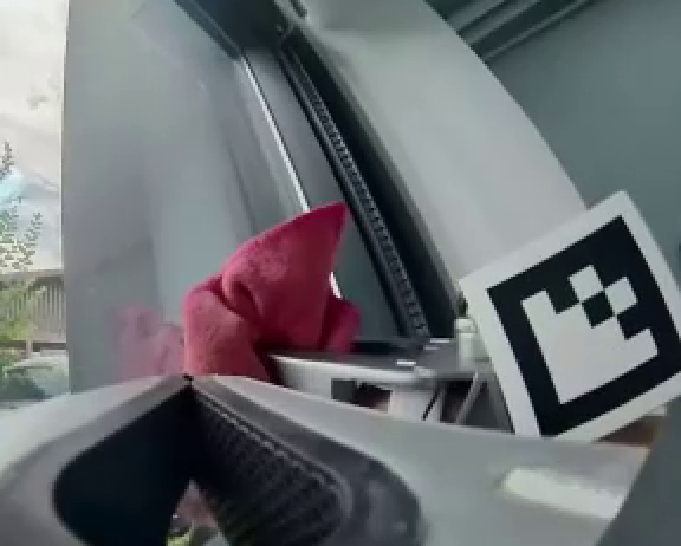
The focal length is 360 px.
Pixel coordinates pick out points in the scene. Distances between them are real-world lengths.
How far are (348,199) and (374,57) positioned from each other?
0.975ft

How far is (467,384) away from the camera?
0.428ft

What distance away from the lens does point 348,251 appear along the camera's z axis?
494mm

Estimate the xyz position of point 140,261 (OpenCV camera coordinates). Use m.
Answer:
(-0.427, -0.013, 0.700)

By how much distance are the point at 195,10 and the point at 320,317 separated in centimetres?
58.3

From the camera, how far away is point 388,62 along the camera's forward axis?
591 mm

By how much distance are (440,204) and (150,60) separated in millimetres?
877

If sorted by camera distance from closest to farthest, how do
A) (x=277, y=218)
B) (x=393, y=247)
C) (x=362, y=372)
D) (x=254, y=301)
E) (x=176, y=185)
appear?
(x=362, y=372), (x=254, y=301), (x=393, y=247), (x=277, y=218), (x=176, y=185)

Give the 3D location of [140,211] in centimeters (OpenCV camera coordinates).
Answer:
(-44.9, -13.3, 72.2)

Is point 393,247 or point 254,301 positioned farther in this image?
point 393,247

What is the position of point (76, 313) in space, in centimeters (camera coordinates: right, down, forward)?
(-66.2, 13.7, 76.5)

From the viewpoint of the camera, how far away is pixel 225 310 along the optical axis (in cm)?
17.7

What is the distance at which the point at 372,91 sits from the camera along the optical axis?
0.595 m

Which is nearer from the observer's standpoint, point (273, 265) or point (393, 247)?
point (273, 265)

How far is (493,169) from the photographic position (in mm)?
530

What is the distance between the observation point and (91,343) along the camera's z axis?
2.398 ft

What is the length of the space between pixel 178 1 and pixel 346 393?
62.9cm

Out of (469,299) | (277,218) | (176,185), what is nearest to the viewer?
(469,299)

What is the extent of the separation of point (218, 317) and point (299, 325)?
0.041m

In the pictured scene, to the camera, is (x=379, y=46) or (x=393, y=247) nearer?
(x=393, y=247)

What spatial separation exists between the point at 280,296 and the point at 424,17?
0.632 m

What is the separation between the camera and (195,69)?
0.724 metres

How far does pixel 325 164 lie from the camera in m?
0.519
